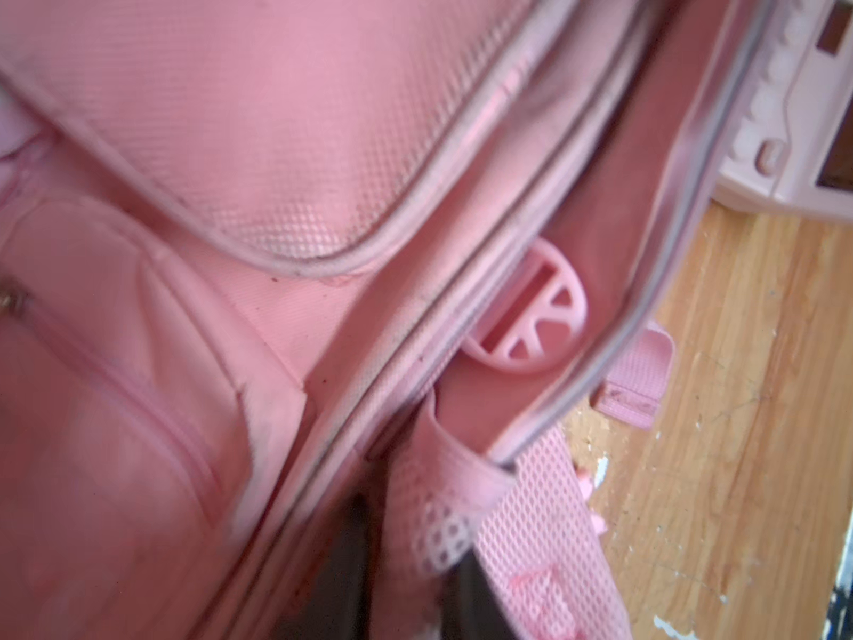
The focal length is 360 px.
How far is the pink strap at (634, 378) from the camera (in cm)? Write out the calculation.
Actual span: about 4.8 cm
Endpoints: (617, 419), (658, 325)
Span in pixels = sqrt((658 - 617)^2 + (419 - 325)^2) = 103 px
Depth = focal length * actual span / span in pixels = 360 * 4.8 / 103 = 16.8 cm
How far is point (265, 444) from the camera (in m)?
0.090
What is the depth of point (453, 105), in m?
0.063
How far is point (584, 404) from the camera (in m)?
0.178
